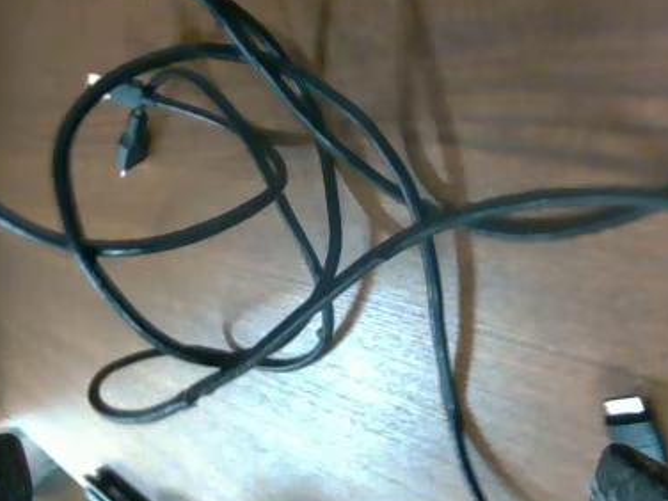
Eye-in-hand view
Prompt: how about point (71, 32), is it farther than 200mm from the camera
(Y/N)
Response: Y

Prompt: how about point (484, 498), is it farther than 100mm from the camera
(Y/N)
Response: Y

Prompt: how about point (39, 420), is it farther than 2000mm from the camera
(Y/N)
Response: N

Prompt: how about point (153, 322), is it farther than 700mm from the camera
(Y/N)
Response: N

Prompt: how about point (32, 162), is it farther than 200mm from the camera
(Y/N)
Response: Y

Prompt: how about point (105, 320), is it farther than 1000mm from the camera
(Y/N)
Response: N

